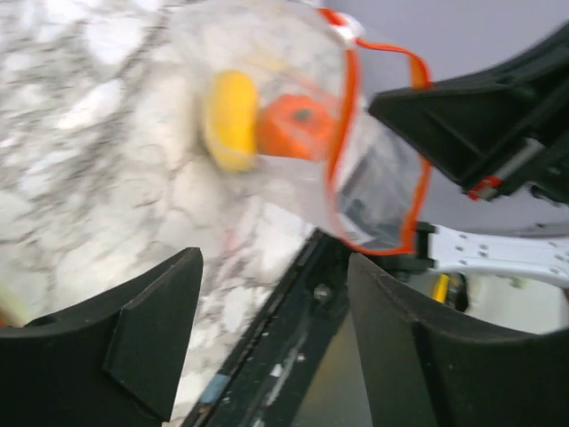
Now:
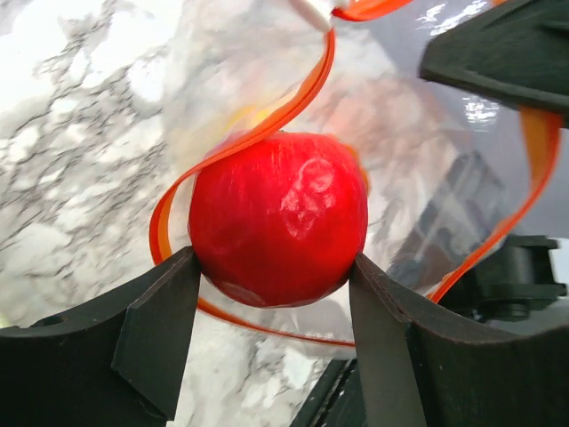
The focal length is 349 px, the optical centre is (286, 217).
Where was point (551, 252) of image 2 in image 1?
[429, 235]
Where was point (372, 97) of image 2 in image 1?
[316, 73]
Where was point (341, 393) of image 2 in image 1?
[265, 334]
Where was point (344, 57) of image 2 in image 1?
[296, 28]
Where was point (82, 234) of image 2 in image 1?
[44, 202]
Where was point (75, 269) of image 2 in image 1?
[40, 236]
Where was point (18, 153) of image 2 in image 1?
out of view
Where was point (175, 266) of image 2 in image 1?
on the gripper
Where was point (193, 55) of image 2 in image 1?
[151, 13]
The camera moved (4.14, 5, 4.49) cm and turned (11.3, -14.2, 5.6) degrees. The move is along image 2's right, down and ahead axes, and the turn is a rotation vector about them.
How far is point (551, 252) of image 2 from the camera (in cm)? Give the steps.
Same point in image 1: (429, 235)
Lens distortion: small
Corrected for the turn = (429, 235) rotated by (-11.3, 14.2, -5.6) degrees = (556, 293)
Shift in y = 293 - 252 = 41 px
Pixels from centre = 293 - 217 = 76 px
Depth = (focal length * move down - pixels from centre * move ahead) / shift = (349 * 5 - 76 * 4.49) / 41 = (1745 - 341.24) / 41 = 1403.76 / 41 = 34.2 cm
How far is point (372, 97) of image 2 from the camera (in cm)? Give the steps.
Same point in image 1: (316, 73)
Lens distortion: small
Corrected for the turn = (316, 73) rotated by (-11.3, 14.2, -5.6) degrees = (391, 137)
Shift in y = 137 - 97 = 40 px
Pixels from centre = 137 - 217 = -80 px
Depth = (focal length * move down - pixels from centre * move ahead) / shift = (349 * 5 - (-80) * 4.49) / 40 = (1745 - (-359.2)) / 40 = 2104.2 / 40 = 52.6 cm
